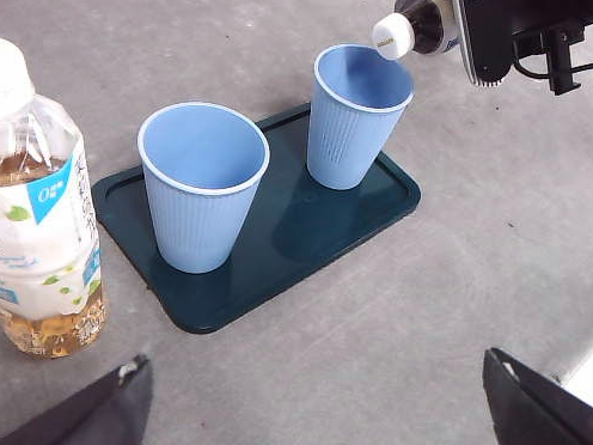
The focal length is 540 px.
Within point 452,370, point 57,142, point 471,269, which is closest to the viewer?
point 57,142

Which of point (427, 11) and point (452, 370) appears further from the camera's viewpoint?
point (452, 370)

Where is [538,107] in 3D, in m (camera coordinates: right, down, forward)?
(0.301, -0.144, 0.670)

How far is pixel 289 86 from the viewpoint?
23.36 inches

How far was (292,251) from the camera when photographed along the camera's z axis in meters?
0.451

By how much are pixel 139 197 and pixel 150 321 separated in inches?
4.46

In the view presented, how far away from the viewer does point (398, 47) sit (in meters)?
0.406

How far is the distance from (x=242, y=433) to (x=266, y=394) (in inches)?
1.23

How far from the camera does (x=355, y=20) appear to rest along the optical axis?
0.705 metres

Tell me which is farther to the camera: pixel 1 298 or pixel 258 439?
pixel 258 439

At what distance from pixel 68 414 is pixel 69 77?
0.500 meters

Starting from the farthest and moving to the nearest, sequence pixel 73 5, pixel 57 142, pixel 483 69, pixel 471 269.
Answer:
pixel 73 5
pixel 471 269
pixel 483 69
pixel 57 142

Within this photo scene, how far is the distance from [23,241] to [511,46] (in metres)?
0.311

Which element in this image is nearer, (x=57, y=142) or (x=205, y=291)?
(x=57, y=142)

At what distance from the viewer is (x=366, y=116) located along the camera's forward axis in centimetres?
42.7

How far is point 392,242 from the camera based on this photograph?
485 millimetres

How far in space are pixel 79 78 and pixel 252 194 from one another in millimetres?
271

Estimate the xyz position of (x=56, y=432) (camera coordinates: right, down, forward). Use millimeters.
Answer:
(-38, 34, 88)

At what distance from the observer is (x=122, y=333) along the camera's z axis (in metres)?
0.383

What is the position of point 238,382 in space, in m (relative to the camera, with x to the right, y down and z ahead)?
(-0.040, 0.111, 0.377)

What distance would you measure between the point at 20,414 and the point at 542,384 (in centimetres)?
33.2

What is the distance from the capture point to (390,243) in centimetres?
48.3

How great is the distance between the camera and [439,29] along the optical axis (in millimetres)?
388
